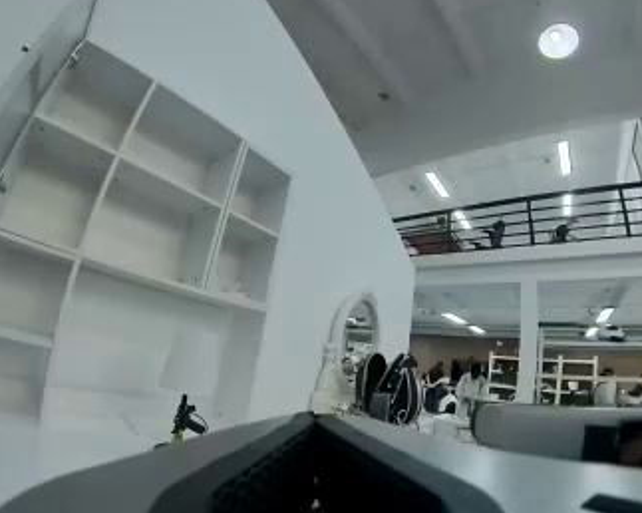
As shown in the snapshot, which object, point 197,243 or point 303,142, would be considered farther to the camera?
point 303,142

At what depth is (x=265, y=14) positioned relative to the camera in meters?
1.674

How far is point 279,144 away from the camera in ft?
5.549

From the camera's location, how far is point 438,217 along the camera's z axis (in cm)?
478.8

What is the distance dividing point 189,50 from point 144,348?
1411 mm

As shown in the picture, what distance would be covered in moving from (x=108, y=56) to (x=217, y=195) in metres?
0.652

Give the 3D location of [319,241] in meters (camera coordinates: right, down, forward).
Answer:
(-0.013, -0.095, 1.900)

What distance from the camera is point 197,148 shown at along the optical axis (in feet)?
4.141

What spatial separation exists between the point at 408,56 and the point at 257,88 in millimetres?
4300

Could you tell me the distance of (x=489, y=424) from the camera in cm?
14.0

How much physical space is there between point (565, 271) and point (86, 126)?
194.58 inches

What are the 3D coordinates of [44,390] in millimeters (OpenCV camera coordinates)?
(-747, 361, 592)

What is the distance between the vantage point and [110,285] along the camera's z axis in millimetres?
986

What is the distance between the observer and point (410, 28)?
413.5cm

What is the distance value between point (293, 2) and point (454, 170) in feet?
13.482

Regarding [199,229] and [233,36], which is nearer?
[199,229]

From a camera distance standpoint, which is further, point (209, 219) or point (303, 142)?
point (303, 142)

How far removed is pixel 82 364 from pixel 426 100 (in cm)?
622.8

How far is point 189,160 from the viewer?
1254 mm

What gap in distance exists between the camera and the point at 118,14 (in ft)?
3.182

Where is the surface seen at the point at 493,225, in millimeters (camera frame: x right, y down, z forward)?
(2752, -500, 4414)

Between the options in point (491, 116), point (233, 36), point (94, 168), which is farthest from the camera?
point (491, 116)

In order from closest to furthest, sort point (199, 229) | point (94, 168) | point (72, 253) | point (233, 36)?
1. point (72, 253)
2. point (94, 168)
3. point (199, 229)
4. point (233, 36)
